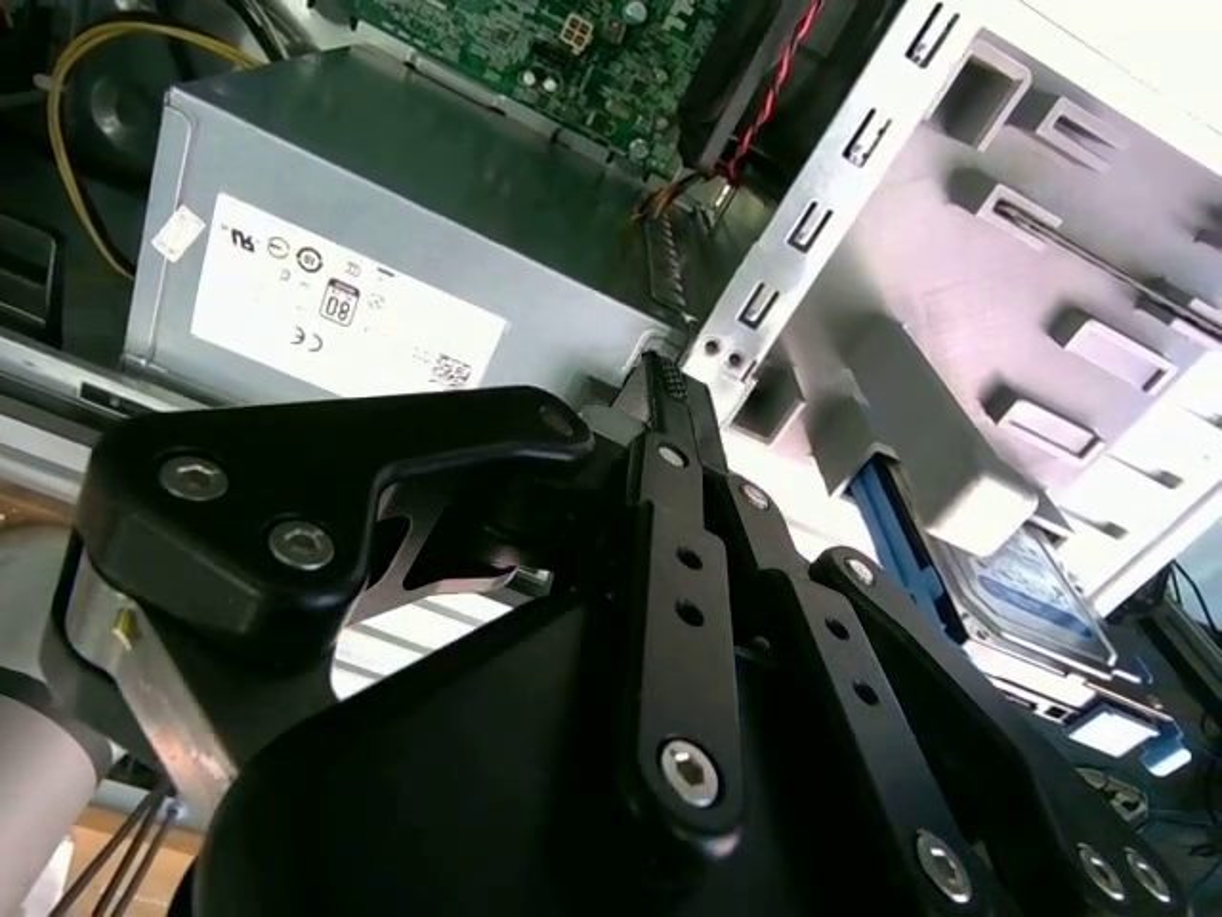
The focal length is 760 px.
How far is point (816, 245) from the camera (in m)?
0.18
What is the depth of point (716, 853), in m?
0.06
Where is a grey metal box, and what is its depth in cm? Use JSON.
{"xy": [396, 239], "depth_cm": 19.2}
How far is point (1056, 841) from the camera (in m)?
0.08
